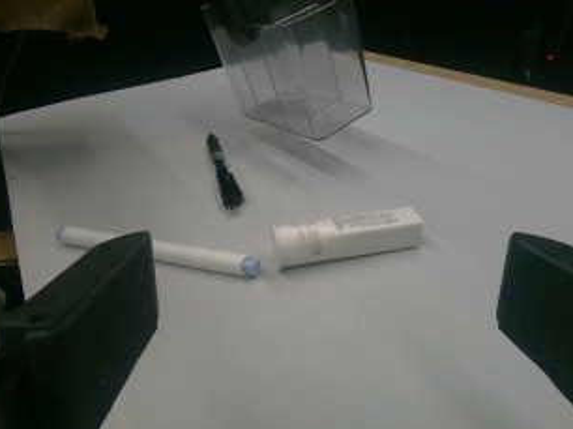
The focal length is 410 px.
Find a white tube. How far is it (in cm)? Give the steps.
Pixel: (366, 233)
Edges: (276, 247), (422, 226)
Span in pixels = √((422 - 276)² + (247 - 226)²) = 148 px
Physical span ≈ 8.8 cm
Distance = focal length × physical span / span in pixels = 410 × 8.8 / 148 = 24.4 cm
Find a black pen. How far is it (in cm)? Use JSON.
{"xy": [231, 193], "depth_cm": 30.3}
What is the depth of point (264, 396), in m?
0.176
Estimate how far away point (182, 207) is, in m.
0.309
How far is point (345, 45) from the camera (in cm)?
29.9
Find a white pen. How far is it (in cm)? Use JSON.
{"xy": [229, 263], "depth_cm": 23.6}
